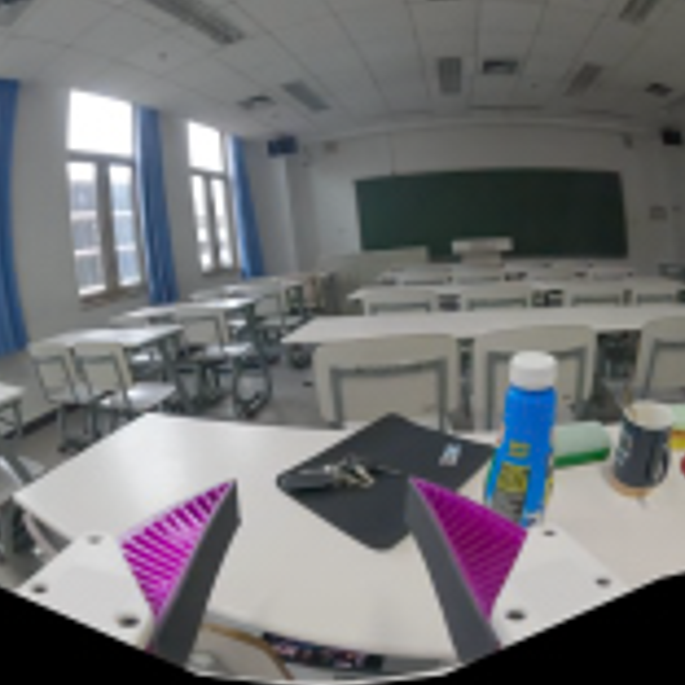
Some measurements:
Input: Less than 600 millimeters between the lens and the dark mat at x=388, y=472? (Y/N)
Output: Y
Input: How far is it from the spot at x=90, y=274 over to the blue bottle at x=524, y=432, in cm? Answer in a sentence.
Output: The segment joining the spot at x=90, y=274 and the blue bottle at x=524, y=432 has a length of 381.2 centimeters.
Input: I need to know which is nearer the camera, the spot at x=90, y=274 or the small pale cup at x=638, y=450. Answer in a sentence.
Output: In the comparison between the spot at x=90, y=274 and the small pale cup at x=638, y=450, the closer to the camera is the small pale cup at x=638, y=450.
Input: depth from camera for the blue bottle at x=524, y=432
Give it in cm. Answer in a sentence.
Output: From where the picture was taken, the blue bottle at x=524, y=432 is about 27.4 centimeters away.
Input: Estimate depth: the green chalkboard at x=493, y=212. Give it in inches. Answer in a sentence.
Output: The camera is separated from the green chalkboard at x=493, y=212 by 213.4 inches.
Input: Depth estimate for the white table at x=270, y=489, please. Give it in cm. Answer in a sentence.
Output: The camera is separated from the white table at x=270, y=489 by 49.0 centimeters.
